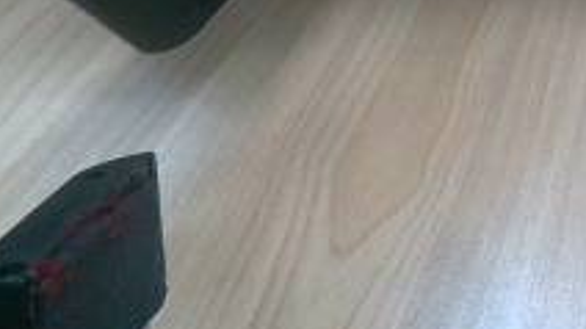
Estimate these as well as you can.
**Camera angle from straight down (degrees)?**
around 37°

